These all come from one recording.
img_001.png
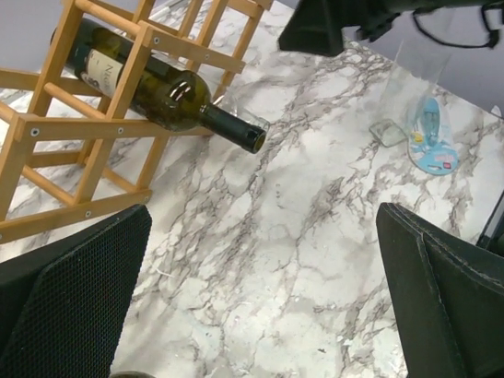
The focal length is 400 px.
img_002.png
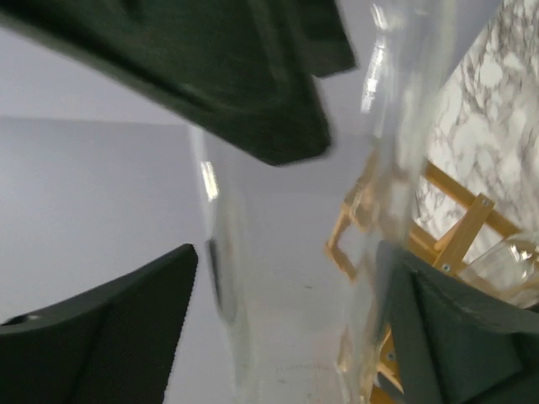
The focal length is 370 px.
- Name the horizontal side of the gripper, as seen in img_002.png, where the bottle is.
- Right.
